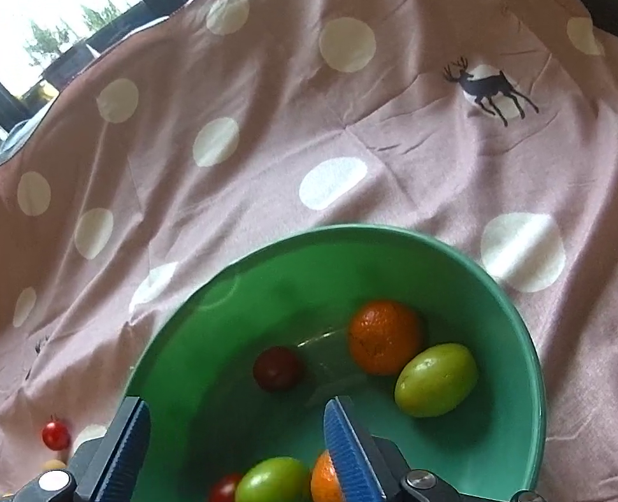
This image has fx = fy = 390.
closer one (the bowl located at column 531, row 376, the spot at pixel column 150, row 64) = bowl located at column 531, row 376
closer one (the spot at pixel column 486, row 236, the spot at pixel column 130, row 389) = spot at pixel column 130, row 389
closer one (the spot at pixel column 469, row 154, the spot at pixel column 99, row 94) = spot at pixel column 469, row 154
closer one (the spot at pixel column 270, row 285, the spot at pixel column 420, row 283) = spot at pixel column 420, row 283
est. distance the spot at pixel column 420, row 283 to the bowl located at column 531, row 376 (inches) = 3.4
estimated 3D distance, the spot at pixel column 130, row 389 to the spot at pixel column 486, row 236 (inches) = 9.8
